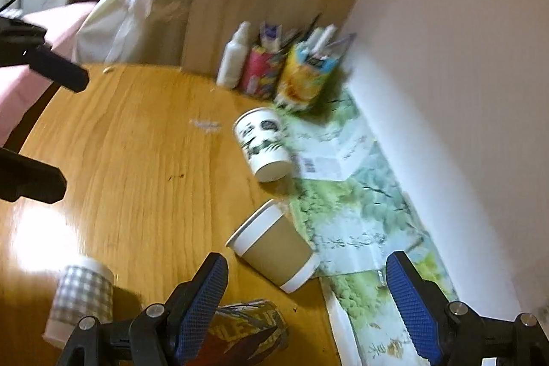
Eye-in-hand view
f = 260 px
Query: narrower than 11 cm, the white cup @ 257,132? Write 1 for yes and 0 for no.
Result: 1
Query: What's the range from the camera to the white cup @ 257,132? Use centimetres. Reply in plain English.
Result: Close to 33.9 cm.
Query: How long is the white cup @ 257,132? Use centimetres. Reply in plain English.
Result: Best guess, 10.2 cm.
